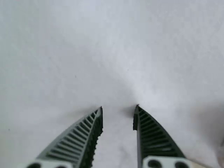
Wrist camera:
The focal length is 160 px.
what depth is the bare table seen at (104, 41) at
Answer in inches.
4.6 inches from the camera.

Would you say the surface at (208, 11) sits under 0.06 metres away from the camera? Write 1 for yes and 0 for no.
0

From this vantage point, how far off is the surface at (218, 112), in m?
Estimated at 0.124 metres.

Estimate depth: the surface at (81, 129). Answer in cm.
Its depth is about 9.7 centimetres.

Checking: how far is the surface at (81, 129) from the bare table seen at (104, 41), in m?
Estimated: 0.064 metres.

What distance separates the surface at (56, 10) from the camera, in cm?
Looks like 11.5 centimetres.

